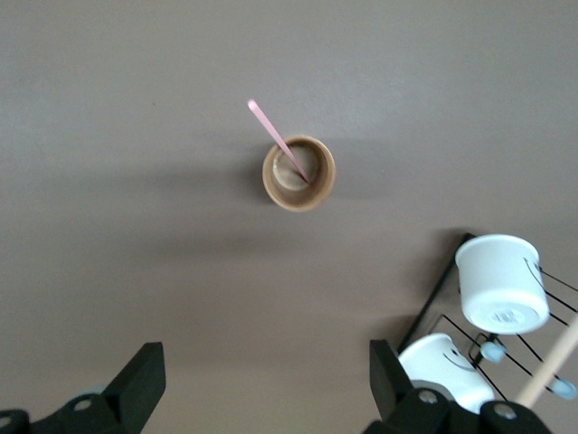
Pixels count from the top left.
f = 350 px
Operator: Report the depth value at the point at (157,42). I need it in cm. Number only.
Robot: 46.0
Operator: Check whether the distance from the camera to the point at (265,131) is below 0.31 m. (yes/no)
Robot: no
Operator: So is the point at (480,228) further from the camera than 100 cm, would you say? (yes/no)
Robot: no
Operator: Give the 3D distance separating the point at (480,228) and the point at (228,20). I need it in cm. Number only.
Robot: 46.2
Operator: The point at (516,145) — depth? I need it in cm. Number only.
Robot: 49.3
